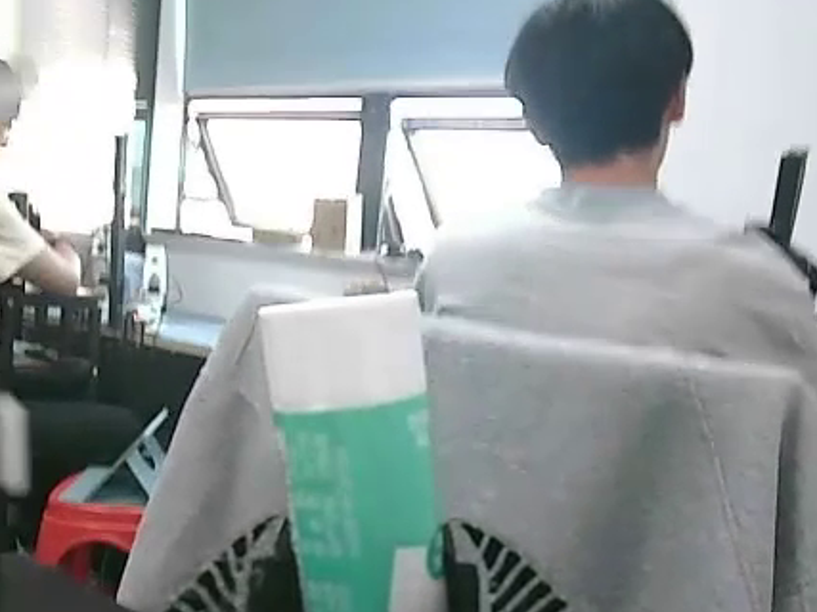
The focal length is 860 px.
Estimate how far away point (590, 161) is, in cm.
77.2
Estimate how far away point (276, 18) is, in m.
2.758
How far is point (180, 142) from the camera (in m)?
2.996
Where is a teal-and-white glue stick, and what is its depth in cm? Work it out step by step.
Location: (343, 358)
Endpoints: (302, 587), (441, 572)
Span in the image = √((441 − 302)² + (587 − 572)²) = 140 px
True span ≈ 1.9 cm
Distance = focal length × true span ÷ span in the image = 860 × 1.9 ÷ 140 = 11.7 cm
